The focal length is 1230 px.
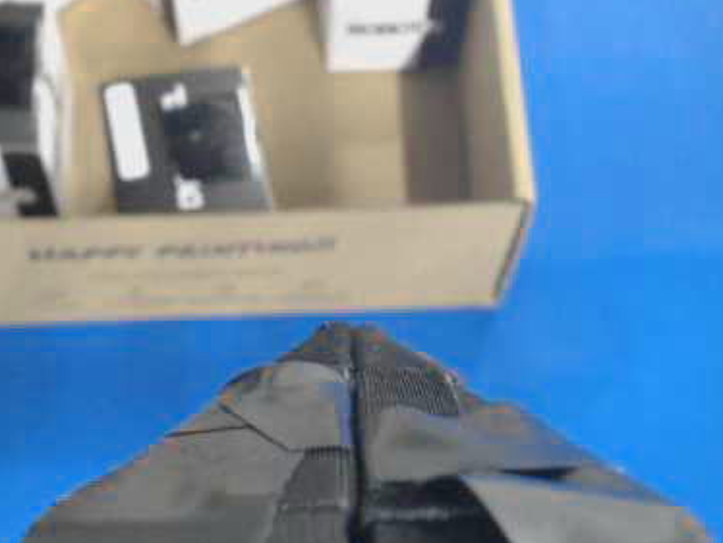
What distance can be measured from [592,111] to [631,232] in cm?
5.5

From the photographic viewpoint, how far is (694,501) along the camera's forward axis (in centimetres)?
40.7

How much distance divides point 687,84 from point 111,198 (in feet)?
0.749

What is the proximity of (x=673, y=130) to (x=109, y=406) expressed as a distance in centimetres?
23.8

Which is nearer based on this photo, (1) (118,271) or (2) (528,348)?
(1) (118,271)

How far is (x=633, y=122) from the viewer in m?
0.478

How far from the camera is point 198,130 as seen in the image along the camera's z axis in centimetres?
41.2

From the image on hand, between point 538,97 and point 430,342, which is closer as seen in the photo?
point 430,342

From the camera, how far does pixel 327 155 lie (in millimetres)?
461

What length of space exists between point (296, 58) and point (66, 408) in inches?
6.48

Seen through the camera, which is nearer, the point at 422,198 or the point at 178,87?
the point at 178,87

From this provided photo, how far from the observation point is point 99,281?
399 mm

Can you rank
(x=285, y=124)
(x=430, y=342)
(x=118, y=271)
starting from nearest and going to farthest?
(x=118, y=271) < (x=430, y=342) < (x=285, y=124)

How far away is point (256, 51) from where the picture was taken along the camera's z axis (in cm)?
48.3

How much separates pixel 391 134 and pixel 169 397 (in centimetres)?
13.3

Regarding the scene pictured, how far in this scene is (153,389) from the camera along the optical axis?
16.28 inches

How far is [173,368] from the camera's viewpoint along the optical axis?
418mm

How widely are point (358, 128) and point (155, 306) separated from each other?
0.107 meters

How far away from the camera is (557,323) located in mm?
435

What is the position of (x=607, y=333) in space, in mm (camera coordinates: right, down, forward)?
(87, 22, 434)

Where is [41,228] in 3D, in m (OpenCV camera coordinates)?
(-0.095, -0.013, 0.368)

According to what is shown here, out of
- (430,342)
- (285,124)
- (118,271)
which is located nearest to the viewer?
(118,271)

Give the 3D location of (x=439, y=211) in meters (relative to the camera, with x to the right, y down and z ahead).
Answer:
(0.024, -0.018, 0.378)
